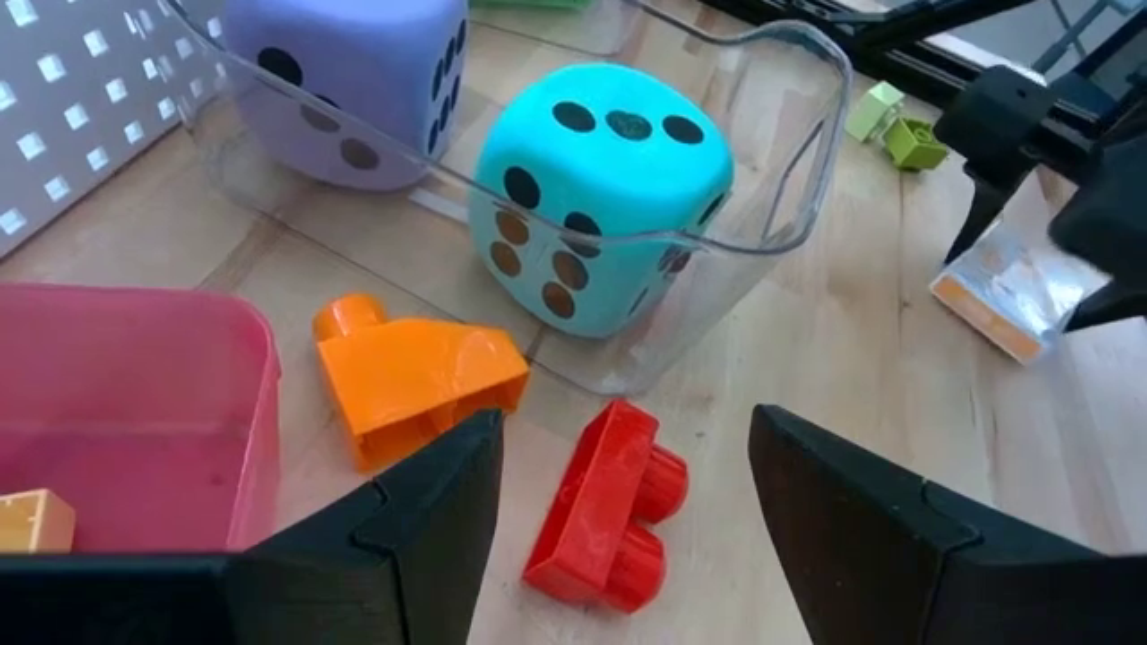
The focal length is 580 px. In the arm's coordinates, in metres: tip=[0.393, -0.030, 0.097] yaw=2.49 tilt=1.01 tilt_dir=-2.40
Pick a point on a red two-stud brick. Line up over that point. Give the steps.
Red two-stud brick: pixel (610, 507)
Spot straight below the gripper: (534, 557)
Gap right in the picture ≈ 0.022 m
Gap up in the picture ≈ 0.013 m
Picture right, in the arm's axes = (cos(yaw), sin(yaw)) = (cos(2.49), sin(2.49)) = (-0.795, 0.606)
Picture up, in the arm's axes = (-sin(yaw), cos(yaw)) = (-0.606, -0.795)
Move = gap right * picture right + gap up * picture up = 0.022 * (-0.795, 0.606) + 0.013 * (-0.606, -0.795) = (-0.025, 0.003) m
Target = tip + move = (0.393, -0.030) + (-0.025, 0.003) = (0.368, -0.027) m
Length of the move = sqrt((-0.025)^2 + 0.003^2) = 0.025 m
Lined up to begin with (within 0.02 m)? 0.025 >= 0.02, so no
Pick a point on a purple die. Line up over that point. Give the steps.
Purple die: pixel (350, 81)
Spot straight below the gripper: (534, 557)
Gap right in the picture ≈ -0.088 m
Gap up in the picture ≈ 0.158 m
Picture right, in the arm's axes = (cos(yaw), sin(yaw)) = (cos(2.49), sin(2.49)) = (-0.795, 0.606)
Picture up, in the arm's axes = (-sin(yaw), cos(yaw)) = (-0.606, -0.795)
Move = gap right * picture right + gap up * picture up = -0.088 * (-0.795, 0.606) + 0.158 * (-0.606, -0.795) = (-0.026, -0.179) m
Target = tip + move = (0.393, -0.030) + (-0.026, -0.179) = (0.367, -0.209) m
Length of the move = sqrt((-0.026)^2 + (-0.179)^2) = 0.181 m
Lined up to begin with (within 0.02 m)? 0.181 >= 0.02, so no
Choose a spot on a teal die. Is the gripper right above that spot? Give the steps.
Teal die: pixel (601, 199)
Spot straight below the gripper: (534, 557)
Gap right in the picture ≈ 0.006 m
Gap up in the picture ≈ 0.100 m
Picture right, in the arm's axes = (cos(yaw), sin(yaw)) = (cos(2.49), sin(2.49)) = (-0.795, 0.606)
Picture up, in the arm's axes = (-sin(yaw), cos(yaw)) = (-0.606, -0.795)
Move = gap right * picture right + gap up * picture up = 0.006 * (-0.795, 0.606) + 0.100 * (-0.606, -0.795) = (-0.065, -0.076) m
Target = tip + move = (0.393, -0.030) + (-0.065, -0.076) = (0.328, -0.106) m
Length of the move = sqrt((-0.065)^2 + (-0.076)^2) = 0.100 m
Lined up (within 0.02 m)? 0.100 >= 0.02, so no
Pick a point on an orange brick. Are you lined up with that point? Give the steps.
Orange brick: pixel (416, 378)
Spot straight below the gripper: (534, 557)
Gap right in the picture ≈ -0.044 m
Gap up in the picture ≈ 0.052 m
Picture right, in the arm's axes = (cos(yaw), sin(yaw)) = (cos(2.49), sin(2.49)) = (-0.795, 0.606)
Picture up, in the arm's axes = (-sin(yaw), cos(yaw)) = (-0.606, -0.795)
Move = gap right * picture right + gap up * picture up = -0.044 * (-0.795, 0.606) + 0.052 * (-0.606, -0.795) = (0.003, -0.068) m
Target = tip + move = (0.393, -0.030) + (0.003, -0.068) = (0.396, -0.098) m
Length of the move = sqrt(0.003^2 + (-0.068)^2) = 0.068 m
Lined up (within 0.02 m)? 0.068 >= 0.02, so no
